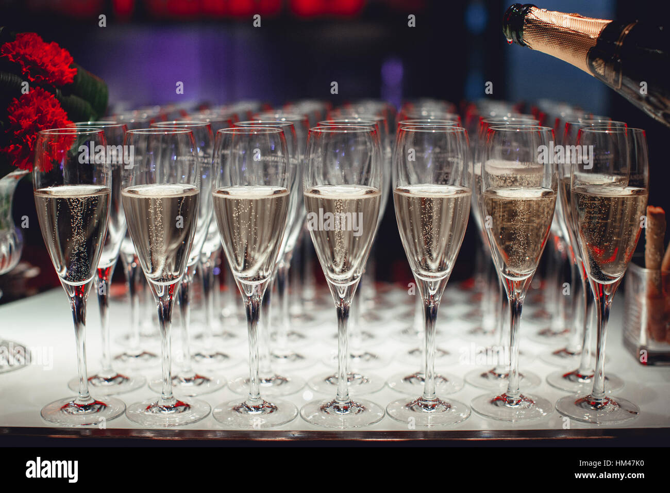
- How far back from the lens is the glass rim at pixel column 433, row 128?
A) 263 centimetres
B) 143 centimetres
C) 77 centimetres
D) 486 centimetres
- C
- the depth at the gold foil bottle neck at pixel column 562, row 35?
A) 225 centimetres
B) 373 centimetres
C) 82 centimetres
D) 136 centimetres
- C
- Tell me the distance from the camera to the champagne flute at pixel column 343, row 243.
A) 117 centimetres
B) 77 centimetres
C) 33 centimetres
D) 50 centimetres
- B
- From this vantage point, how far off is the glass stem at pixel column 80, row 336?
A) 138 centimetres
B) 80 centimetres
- B
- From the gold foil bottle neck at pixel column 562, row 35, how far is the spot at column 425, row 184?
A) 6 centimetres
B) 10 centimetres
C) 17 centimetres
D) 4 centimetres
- C
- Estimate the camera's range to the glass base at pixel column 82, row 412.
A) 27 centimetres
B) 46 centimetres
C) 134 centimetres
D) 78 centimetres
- D
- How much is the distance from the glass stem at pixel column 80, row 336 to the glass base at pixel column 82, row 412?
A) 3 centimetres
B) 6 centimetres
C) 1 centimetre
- B
